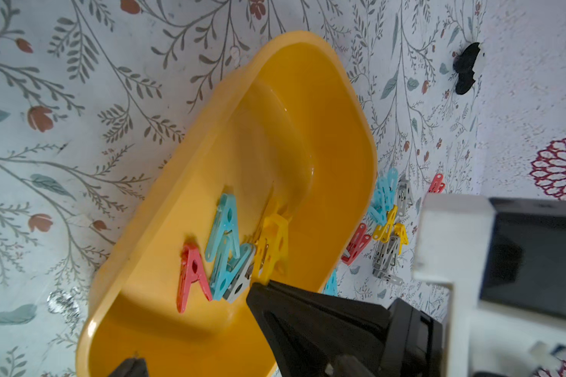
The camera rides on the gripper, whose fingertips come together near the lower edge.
Which way, and how far, should the hand shift sideways to be centered on the red peg at (364, 240)? Measure in cm.
Answer:
right 17.2
if the hand moves 40 cm straight ahead, does it still fall short of the red peg at (364, 240)
Answer:
Nope
